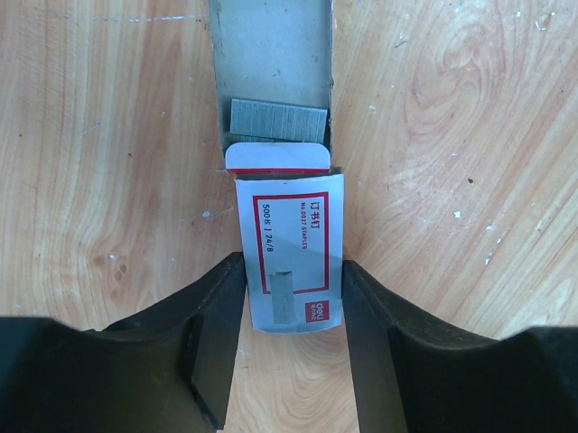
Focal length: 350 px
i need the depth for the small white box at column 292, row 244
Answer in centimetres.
Roughly 13.0 cm.
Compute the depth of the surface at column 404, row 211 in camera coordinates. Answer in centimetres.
The camera is 14.2 cm from the surface at column 404, row 211.
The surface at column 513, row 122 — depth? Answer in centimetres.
The depth is 12.6 cm.
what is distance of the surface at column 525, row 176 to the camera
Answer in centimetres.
Approximately 13.3 cm.
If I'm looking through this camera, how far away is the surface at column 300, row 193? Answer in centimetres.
About 12.2 cm.
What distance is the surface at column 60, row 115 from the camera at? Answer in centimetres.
Somewhere near 13.6 cm.
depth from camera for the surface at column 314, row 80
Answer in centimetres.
12.3 cm or so.
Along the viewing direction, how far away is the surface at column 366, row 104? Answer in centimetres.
It's about 12.7 cm away.
